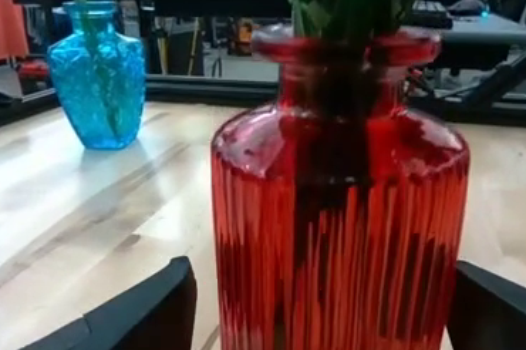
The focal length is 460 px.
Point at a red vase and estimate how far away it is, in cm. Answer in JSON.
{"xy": [339, 265], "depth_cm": 7.7}
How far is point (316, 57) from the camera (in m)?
0.076
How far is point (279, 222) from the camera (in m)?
0.077
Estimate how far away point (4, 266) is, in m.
0.251
